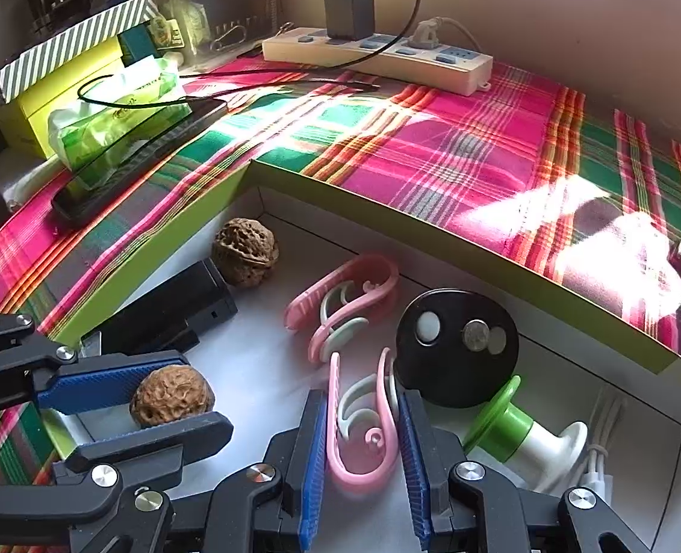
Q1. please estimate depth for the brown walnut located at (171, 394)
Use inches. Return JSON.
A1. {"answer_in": 4.2}

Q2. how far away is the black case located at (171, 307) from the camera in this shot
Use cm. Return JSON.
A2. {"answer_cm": 13.1}

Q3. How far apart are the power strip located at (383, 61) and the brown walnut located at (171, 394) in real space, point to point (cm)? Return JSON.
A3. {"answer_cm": 33.2}

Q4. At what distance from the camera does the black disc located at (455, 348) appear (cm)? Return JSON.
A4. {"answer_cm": 11.5}

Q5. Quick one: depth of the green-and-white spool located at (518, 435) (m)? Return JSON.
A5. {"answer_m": 0.090}

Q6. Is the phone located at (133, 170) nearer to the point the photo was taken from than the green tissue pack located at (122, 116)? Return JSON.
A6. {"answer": true}

